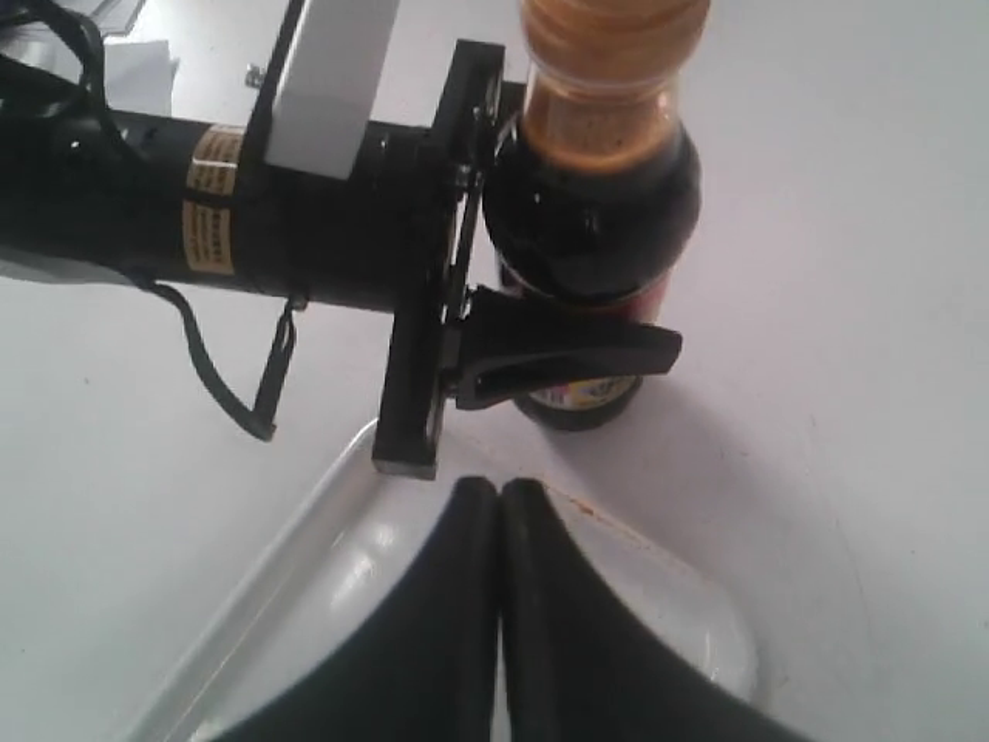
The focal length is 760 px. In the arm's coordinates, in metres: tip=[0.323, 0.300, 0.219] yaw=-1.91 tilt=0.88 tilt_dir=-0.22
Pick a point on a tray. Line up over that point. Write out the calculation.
Tray: at (311, 574)
Spot straight below the gripper: (552, 685)
Error right in the image: about -0.103 m
Error up in the image: about 0.043 m
Image right, in the arm's axes = (cos(yaw), sin(yaw)) = (cos(-1.91), sin(-1.91)) = (-0.333, -0.943)
Image up, in the arm's axes = (-sin(yaw), cos(yaw)) = (0.943, -0.333)
Move = error right * image right + error up * image up = -0.103 * (-0.333, -0.943) + 0.043 * (0.943, -0.333) = (0.075, 0.083) m
Target = tip + move = (0.323, 0.300) + (0.075, 0.083) = (0.398, 0.383) m
Length of the move = sqrt(0.075^2 + 0.083^2) = 0.112 m
Lined up before the move (within 0.02 m)? 0.112 >= 0.02, so no
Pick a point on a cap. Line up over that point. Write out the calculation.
Cap: at (611, 31)
Spot straight below the gripper: (552, 685)
Error right in the image: about 0.025 m
Error up in the image: about 0.099 m
Image right, in the arm's axes = (cos(yaw), sin(yaw)) = (cos(-1.91), sin(-1.91)) = (-0.333, -0.943)
Image up, in the arm's axes = (-sin(yaw), cos(yaw)) = (0.943, -0.333)
Move = error right * image right + error up * image up = 0.025 * (-0.333, -0.943) + 0.099 * (0.943, -0.333) = (0.085, -0.057) m
Target = tip + move = (0.323, 0.300) + (0.085, -0.057) = (0.408, 0.243) m
Length of the move = sqrt(0.085^2 + (-0.057)^2) = 0.102 m
Lined up before the move (within 0.02 m)? 0.102 >= 0.02, so no
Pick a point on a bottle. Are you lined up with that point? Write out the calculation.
Bottle: at (595, 232)
Spot straight below the gripper: (552, 685)
Error right in the image: about 0.023 m
Error up in the image: about 0.097 m
Image right, in the arm's axes = (cos(yaw), sin(yaw)) = (cos(-1.91), sin(-1.91)) = (-0.333, -0.943)
Image up, in the arm's axes = (-sin(yaw), cos(yaw)) = (0.943, -0.333)
Move = error right * image right + error up * image up = 0.023 * (-0.333, -0.943) + 0.097 * (0.943, -0.333) = (0.084, -0.054) m
Target = tip + move = (0.323, 0.300) + (0.084, -0.054) = (0.407, 0.246) m
Length of the move = sqrt(0.084^2 + (-0.054)^2) = 0.100 m
Lined up (within 0.02 m)? 0.100 >= 0.02, so no
